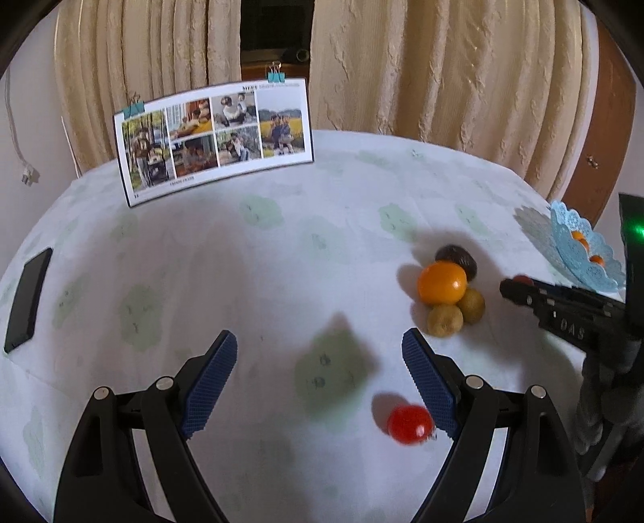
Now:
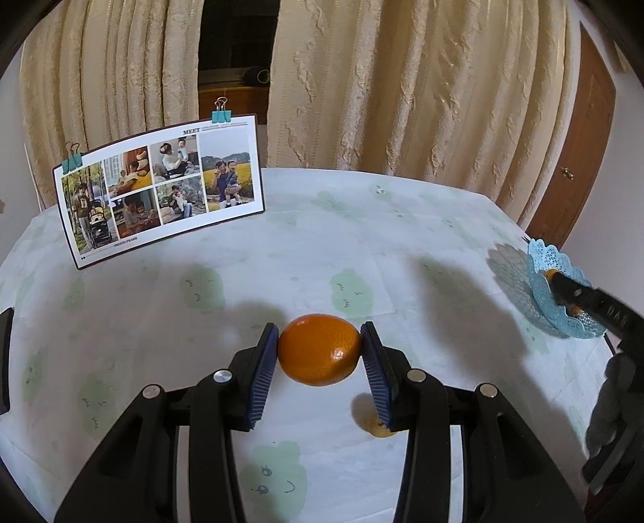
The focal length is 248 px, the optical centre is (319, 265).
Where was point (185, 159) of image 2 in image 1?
[244, 111]
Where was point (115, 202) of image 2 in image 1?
[175, 145]
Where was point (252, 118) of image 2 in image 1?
[303, 80]
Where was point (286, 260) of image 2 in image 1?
[337, 194]
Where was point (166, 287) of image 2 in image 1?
[225, 212]
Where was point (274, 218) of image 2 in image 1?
[323, 167]
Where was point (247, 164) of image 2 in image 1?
[299, 119]
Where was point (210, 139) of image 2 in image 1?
[266, 96]
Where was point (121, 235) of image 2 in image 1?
[178, 175]
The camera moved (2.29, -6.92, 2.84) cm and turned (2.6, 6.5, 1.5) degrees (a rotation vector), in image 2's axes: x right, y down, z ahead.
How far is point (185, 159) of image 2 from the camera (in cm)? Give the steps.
In image 1: (244, 111)
Lens distortion: too large to triangulate
Estimated depth ≈ 25.7 cm
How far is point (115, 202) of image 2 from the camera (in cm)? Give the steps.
In image 1: (175, 145)
Lens distortion: too large to triangulate
Estimated depth ≈ 22.2 cm
